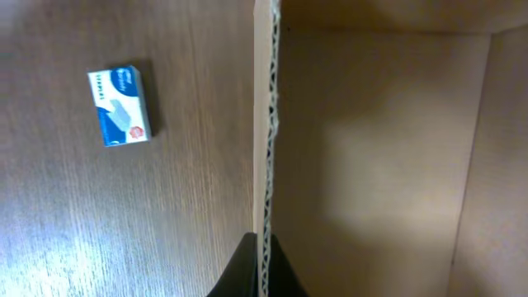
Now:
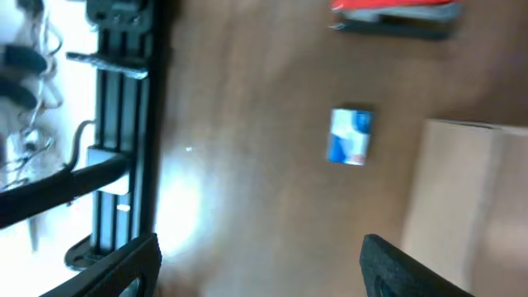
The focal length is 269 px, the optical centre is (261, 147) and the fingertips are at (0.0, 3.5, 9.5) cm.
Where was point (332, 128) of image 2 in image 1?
[95, 99]
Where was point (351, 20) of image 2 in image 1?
out of view
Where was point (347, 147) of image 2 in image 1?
[121, 120]
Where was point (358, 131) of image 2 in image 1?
[127, 94]
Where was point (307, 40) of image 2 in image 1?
out of view
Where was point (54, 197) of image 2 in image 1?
out of view
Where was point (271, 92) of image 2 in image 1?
out of view
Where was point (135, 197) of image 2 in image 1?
out of view
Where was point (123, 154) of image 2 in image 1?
out of view
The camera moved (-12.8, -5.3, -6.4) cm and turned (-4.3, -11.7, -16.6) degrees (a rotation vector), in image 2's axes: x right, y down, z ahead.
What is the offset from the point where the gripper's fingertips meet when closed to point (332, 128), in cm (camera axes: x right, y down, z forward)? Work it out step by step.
In image 1: (95, 99)
Lens distortion: small
Without the rotation = (95, 99) rotated by (4.3, 11.7, 16.6) degrees = (181, 48)
Disparity in x = 181 - 332 = -151 px
Pixels from centre = 181 - 261 = -80 px
Depth = (focal length * move right - pixels from centre * move ahead) / disparity = (269 * (-12.8) - (-80) * (-6.4)) / (-151) = (-3443.2 - 512) / (-151) = -3955.2 / (-151) = 26.2 cm
Right of the camera = (x - centre x) * depth / focal length = (332 - 261) * 26.2 / 269 = 6.9 cm
Down from the camera = (y - centre y) * depth / focal length = (128 - 147) * 26.2 / 269 = -1.9 cm
Offset = (right, down, depth) - fingertips = (6.9, -1.9, 26.2) - (0.0, 3.5, 9.5) = (6.9, -5.4, 16.7) cm
Would closing now pinch that exact spot? no
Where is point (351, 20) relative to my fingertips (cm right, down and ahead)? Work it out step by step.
In image 1: out of view, so can't triangulate
Depth ~ 24.0 cm
Right of the camera ~ 8.1 cm
Down from the camera ~ -11.5 cm
Offset = (right, down, depth) - fingertips = (8.1, -11.5, 24.0) - (0.0, 3.5, 9.5) = (8.1, -15.0, 14.5) cm
Would closing now pinch that exact spot? no
